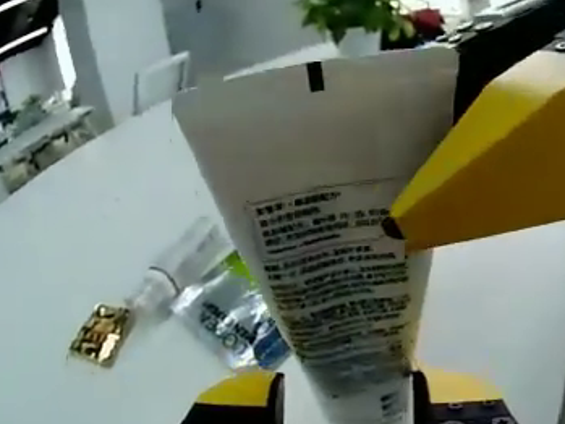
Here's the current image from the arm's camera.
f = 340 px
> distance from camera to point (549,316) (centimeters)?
18.1 cm
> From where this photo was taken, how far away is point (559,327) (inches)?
6.7 in
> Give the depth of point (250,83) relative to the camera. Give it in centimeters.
6.4 cm
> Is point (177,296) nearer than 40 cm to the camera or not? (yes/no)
Yes
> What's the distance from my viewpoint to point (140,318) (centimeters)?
28.0 cm
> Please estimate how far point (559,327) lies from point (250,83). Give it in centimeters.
24.8 cm
